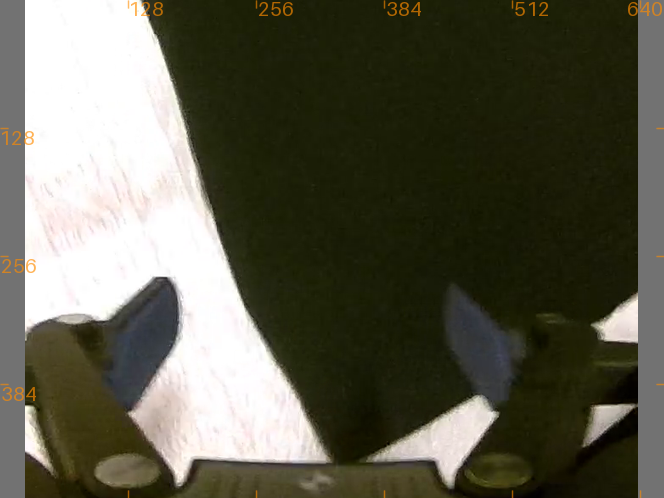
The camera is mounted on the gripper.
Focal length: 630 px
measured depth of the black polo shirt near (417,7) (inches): 13.6
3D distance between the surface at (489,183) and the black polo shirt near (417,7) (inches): 4.3
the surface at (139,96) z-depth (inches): 12.0
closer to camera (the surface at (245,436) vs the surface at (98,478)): surface at (98,478)
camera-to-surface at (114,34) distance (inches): 12.2
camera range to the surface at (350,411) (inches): 11.5
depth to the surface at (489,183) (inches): 13.0
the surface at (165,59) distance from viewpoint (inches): 12.2
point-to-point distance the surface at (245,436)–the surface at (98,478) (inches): 8.8
